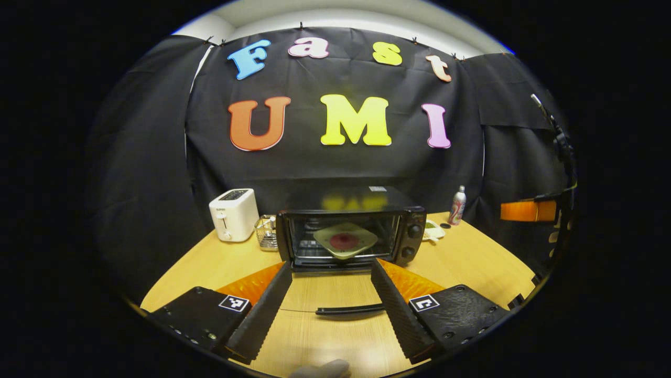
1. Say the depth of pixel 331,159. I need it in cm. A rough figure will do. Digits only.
69
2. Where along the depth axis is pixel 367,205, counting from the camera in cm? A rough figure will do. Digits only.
34
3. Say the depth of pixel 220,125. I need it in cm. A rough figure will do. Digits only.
58
